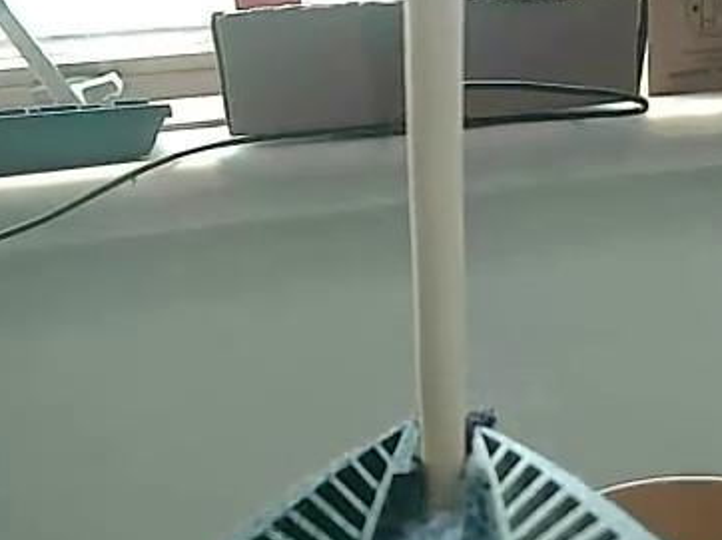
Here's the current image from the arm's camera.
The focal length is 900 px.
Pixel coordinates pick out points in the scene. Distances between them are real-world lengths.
### How far apart, point to point, are pixel 310,345 and pixel 595,92? Tell me briefly.
Straight-line distance, pixel 310,345 to pixel 595,92: 18.3 centimetres.

### Please tell me the depth of pixel 146,497 as seen from the camera. Tell me briefly.
Looking through the camera, pixel 146,497 is about 45.3 centimetres away.

### Range to pixel 194,369? Answer in a sentence.
The estimated depth of pixel 194,369 from the camera is 44.4 centimetres.

### Along the viewing direction, how far away is pixel 595,92? Tell me briefly.
The distance between the lens and pixel 595,92 is 40.5 centimetres.

### At what distance from the camera does pixel 561,493 appear? Answer in a sentence.
The estimated depth of pixel 561,493 from the camera is 11.2 centimetres.

### Is pixel 599,228 at less than 20 centimetres from the camera?
no

### Range to pixel 395,30? Answer in a sentence.
Seen from the camera, pixel 395,30 lies at a depth of 40.1 centimetres.

